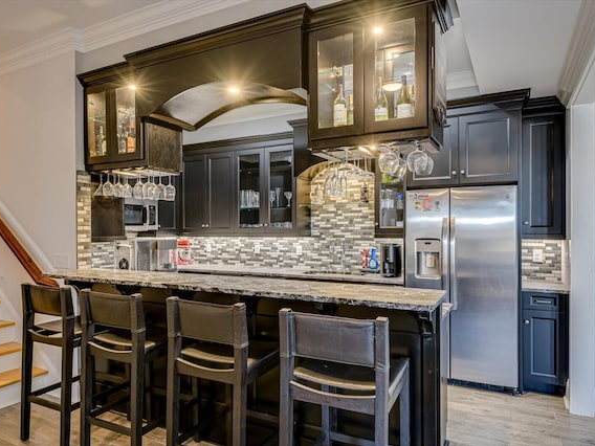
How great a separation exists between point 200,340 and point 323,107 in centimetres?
155

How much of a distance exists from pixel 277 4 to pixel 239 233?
311 cm

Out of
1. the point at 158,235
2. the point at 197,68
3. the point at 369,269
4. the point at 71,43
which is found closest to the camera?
the point at 197,68

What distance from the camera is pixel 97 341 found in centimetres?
257

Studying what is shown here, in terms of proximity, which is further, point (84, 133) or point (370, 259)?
point (370, 259)

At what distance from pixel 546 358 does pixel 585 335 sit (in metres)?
0.43

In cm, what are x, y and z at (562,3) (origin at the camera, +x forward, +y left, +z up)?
(225, -145, 120)

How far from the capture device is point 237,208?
529cm

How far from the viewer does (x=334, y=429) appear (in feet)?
7.65

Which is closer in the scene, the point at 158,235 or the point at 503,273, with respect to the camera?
the point at 503,273

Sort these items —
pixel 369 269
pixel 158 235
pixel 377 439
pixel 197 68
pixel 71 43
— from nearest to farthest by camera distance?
pixel 377 439 < pixel 197 68 < pixel 71 43 < pixel 369 269 < pixel 158 235

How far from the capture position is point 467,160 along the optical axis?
12.3 feet

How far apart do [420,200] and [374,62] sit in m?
1.81

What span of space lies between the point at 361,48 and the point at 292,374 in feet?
5.92

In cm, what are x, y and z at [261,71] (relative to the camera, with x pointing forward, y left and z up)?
(262, 23, 96)

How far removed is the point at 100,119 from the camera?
11.5 feet

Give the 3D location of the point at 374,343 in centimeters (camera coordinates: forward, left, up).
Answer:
(169, -32, -50)

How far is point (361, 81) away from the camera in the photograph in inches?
93.6

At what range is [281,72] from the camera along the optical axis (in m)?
2.58

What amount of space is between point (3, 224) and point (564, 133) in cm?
502

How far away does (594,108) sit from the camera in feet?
10.7

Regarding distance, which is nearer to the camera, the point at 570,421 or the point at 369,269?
the point at 570,421

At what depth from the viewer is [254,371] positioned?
2072mm
